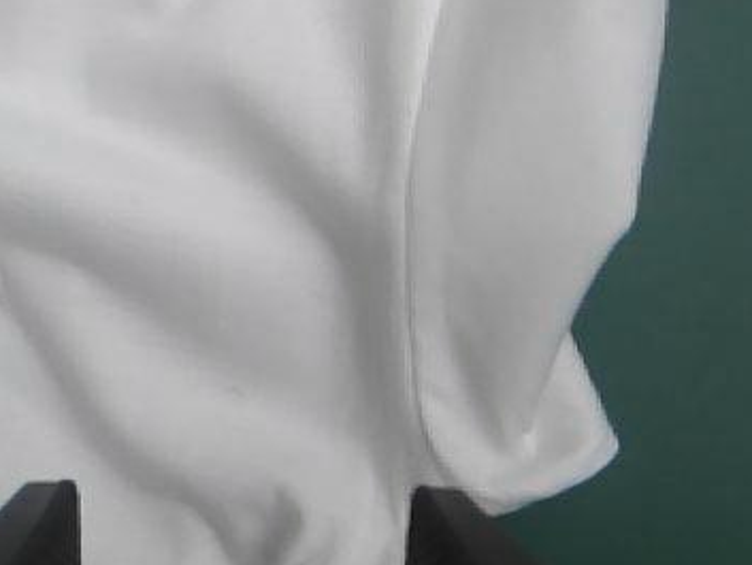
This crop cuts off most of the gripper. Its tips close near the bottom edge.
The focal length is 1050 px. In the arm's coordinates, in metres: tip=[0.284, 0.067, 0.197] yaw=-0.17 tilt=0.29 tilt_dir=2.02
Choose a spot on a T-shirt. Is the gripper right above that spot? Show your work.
T-shirt: at (177, 167)
Where the gripper would land: (321, 361)
Gap right in the picture ≈ -0.035 m
Gap up in the picture ≈ 0.043 m
Picture right, in the arm's axes = (cos(yaw), sin(yaw)) = (cos(-0.17), sin(-0.17)) = (0.986, -0.169)
Picture up, in the arm's axes = (-sin(yaw), cos(yaw)) = (0.169, 0.986)
Move = gap right × picture right + gap up × picture up = -0.035 × (0.986, -0.169) + 0.043 × (0.169, 0.986) = (-0.027, 0.048) m
New position = tip + move = (0.284, 0.067) + (-0.027, 0.048) = (0.257, 0.115) m
Distance to move = √((-0.027)² + 0.048²) = 0.055 m
Lined up (within 0.02 m)? 0.055 ≥ 0.02, so no
